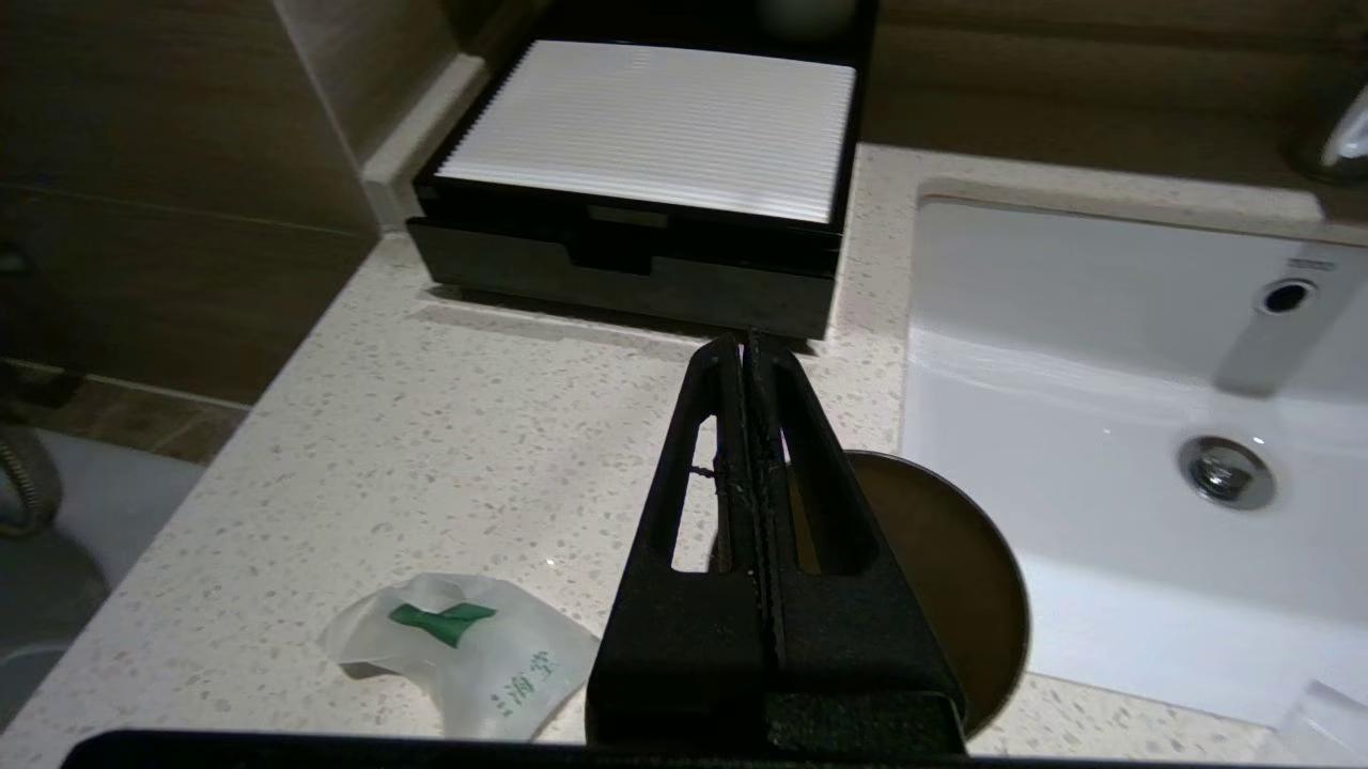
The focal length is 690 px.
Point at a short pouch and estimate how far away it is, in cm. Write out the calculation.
Pixel: (469, 650)
Endpoints: (375, 593), (559, 710)
Apparent size = sqrt((559 - 375)^2 + (710 - 593)^2) = 218 px
Actual size ≈ 8.1 cm
Distance = focal length * actual size / apparent size = 690 * 8.1 / 218 = 25.6 cm
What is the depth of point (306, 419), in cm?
34.2
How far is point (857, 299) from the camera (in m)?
0.376
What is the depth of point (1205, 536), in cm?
39.9
